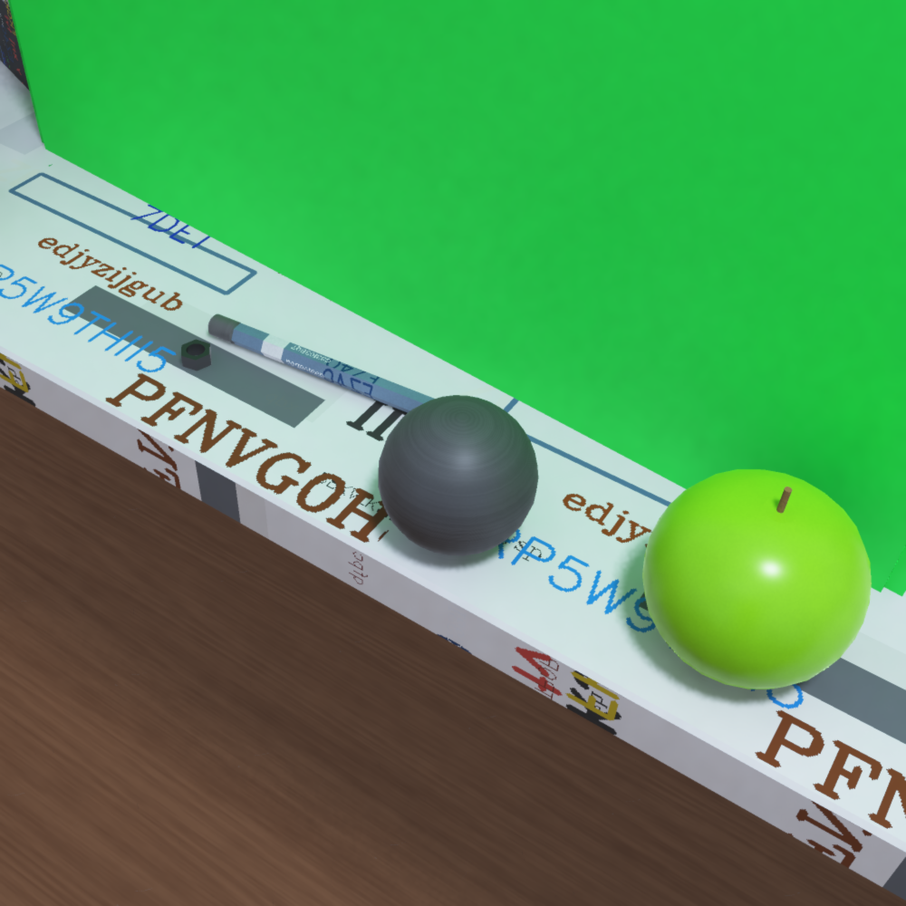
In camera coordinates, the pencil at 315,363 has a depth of 0.503 metres.
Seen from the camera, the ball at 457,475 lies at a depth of 0.398 metres.
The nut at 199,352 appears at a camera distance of 0.516 metres.
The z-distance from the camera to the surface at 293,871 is 1.017 metres.
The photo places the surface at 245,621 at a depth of 1.207 metres.
